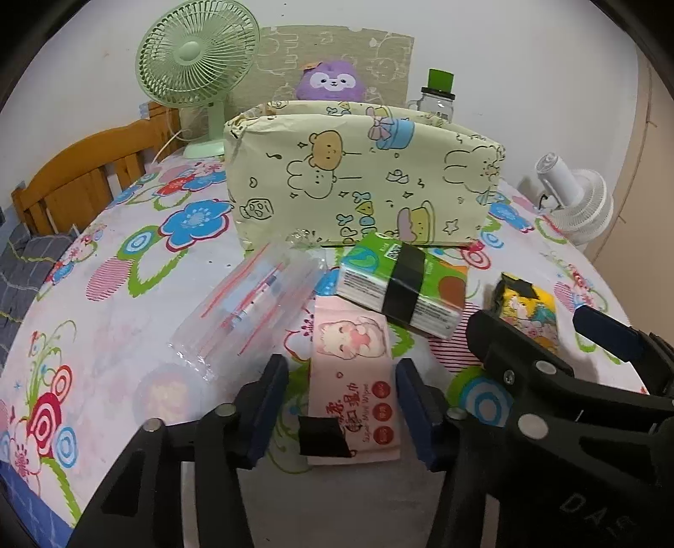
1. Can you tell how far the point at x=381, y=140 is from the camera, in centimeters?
13.3cm
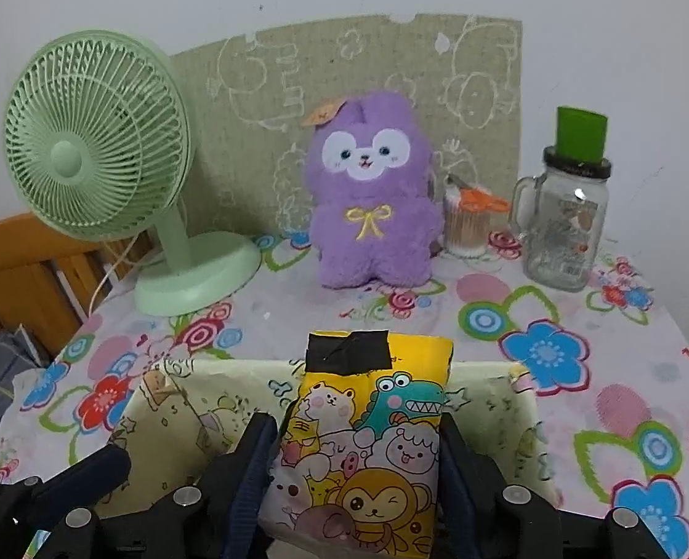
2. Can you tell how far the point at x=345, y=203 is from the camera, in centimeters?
36.9cm
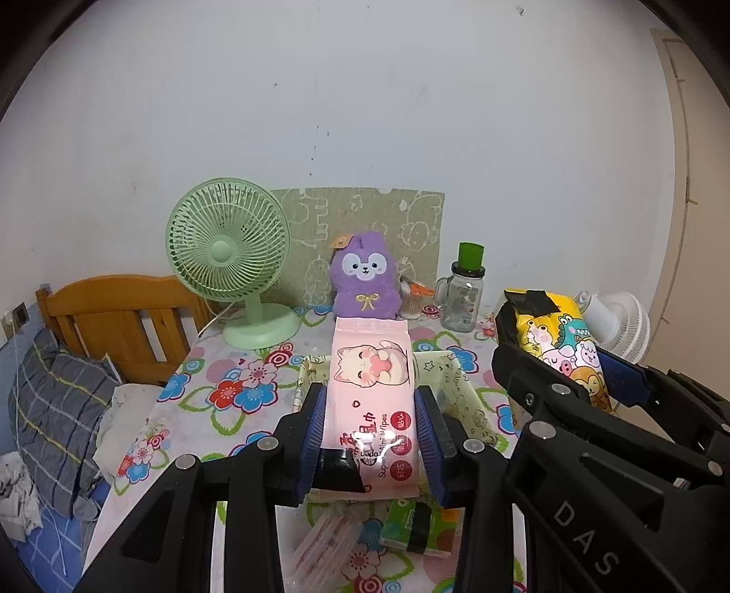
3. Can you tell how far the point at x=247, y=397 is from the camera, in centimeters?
40.1cm
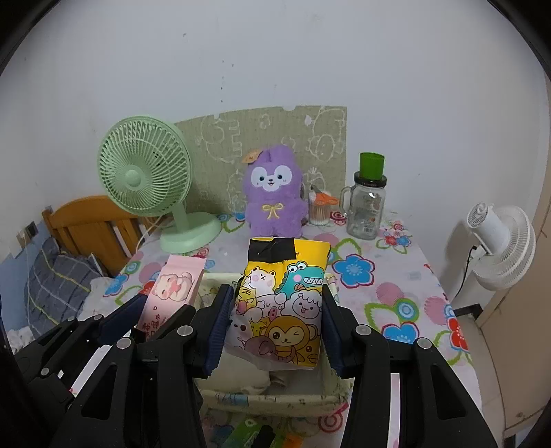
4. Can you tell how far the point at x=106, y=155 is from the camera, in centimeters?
29.4cm
